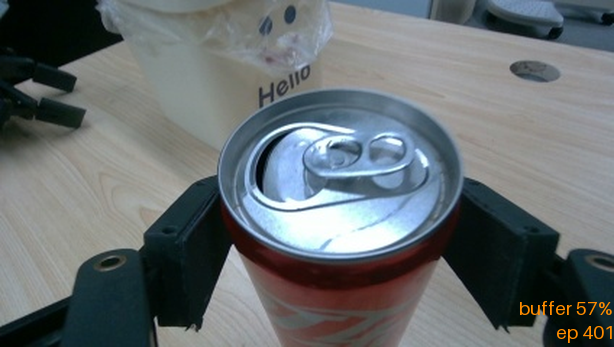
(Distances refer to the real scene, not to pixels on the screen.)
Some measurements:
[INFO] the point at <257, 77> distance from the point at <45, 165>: 9.4 in.
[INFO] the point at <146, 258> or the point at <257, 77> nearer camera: The point at <146, 258>.
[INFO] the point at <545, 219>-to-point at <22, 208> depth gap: 2.0 in.
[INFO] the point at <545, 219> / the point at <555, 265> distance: 7.7 in.
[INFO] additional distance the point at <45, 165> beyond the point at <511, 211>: 9.4 in.
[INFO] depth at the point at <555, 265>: 2.7 in.
